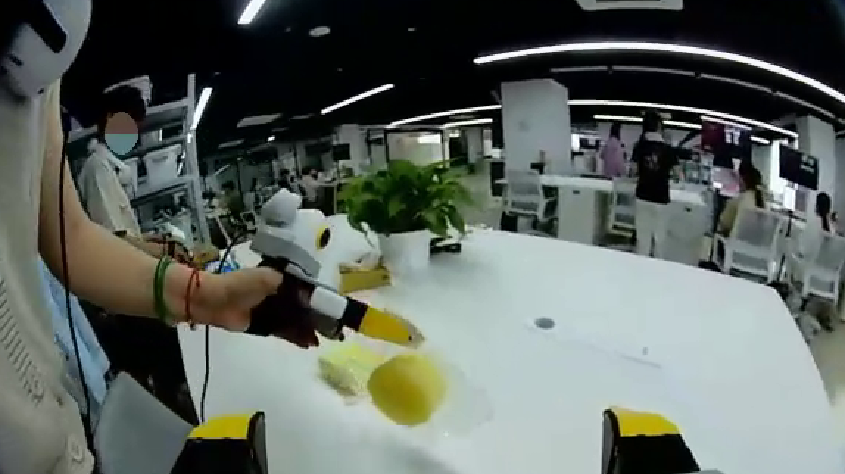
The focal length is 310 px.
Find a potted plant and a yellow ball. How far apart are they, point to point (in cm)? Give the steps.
Potted plant: at (404, 225), depth ~ 81.7 cm
Yellow ball: at (407, 386), depth ~ 28.3 cm
Gap in the image plane ~ 24.9 cm
Depth gap = 81.7 - 28.3 = 53.4 cm
Distance = sqrt(gap in the image plane**2 + depth gap**2) = sqrt(24.9**2 + 53.4**2) = 58.9 cm
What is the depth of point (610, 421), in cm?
8.5
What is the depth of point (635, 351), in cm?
46.9
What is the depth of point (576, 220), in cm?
295.3
